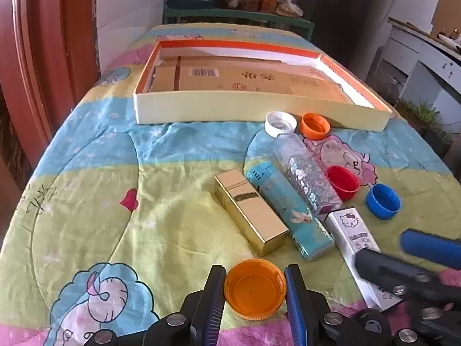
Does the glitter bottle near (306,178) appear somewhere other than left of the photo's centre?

Yes

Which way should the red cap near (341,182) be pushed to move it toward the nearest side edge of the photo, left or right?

Right

